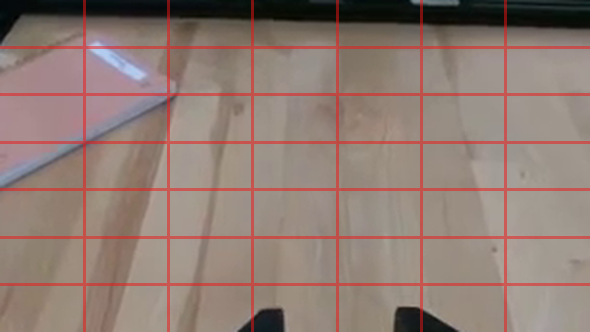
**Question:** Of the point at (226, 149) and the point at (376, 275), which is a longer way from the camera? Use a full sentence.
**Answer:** For the point at (226, 149) versus the point at (376, 275), the deeper object is the point at (226, 149).

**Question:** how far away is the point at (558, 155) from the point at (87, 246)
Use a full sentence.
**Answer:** Going straight from the point at (87, 246) to the point at (558, 155) covers 34.4 cm.

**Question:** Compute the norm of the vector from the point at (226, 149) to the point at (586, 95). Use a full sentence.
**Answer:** As the crow flies, the point at (226, 149) to the point at (586, 95) is 30.6 cm.

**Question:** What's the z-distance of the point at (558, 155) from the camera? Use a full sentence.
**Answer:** From the viewpoint of this photo, the point at (558, 155) is 47.4 cm away.

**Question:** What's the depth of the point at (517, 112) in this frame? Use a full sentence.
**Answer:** The point at (517, 112) is at a depth of 51.4 cm.

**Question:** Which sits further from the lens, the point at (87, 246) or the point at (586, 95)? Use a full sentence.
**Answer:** Out of the point at (586, 95) and the point at (87, 246), the one further from the camera is the point at (586, 95).

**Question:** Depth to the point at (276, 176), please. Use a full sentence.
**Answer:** The point at (276, 176) sits 44.8 cm from the camera.

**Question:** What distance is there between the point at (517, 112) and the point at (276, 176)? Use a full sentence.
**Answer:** The direct distance between the point at (517, 112) and the point at (276, 176) works out to 20.9 cm.

